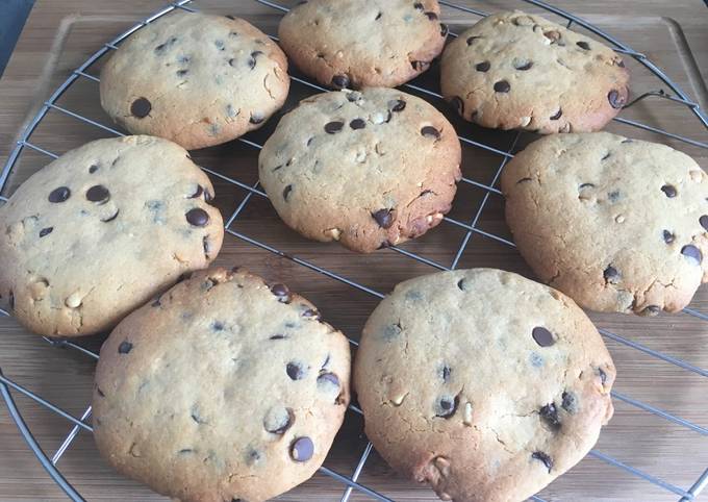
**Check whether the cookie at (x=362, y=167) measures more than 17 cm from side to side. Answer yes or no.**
no

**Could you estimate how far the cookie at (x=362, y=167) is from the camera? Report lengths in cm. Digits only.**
43.7

